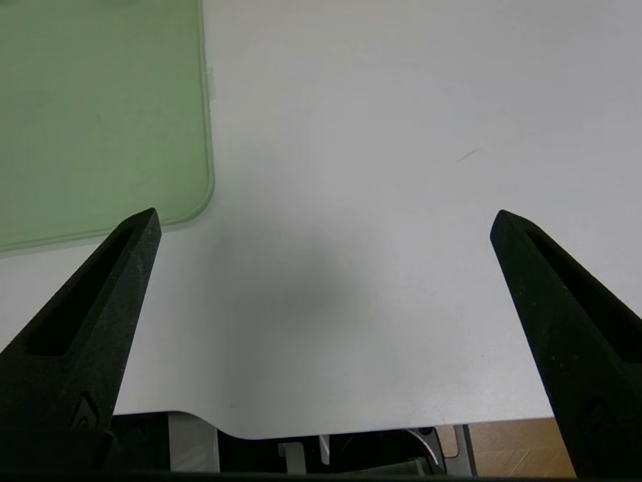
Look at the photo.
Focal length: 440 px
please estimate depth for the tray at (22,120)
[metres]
Roughly 0.385 metres from the viewpoint.
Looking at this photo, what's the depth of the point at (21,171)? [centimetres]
I'd say 37.5 centimetres.
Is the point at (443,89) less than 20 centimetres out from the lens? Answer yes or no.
no
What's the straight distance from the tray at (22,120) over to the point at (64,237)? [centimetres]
Best guess: 12.7 centimetres.
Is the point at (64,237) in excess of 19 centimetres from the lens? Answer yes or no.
yes
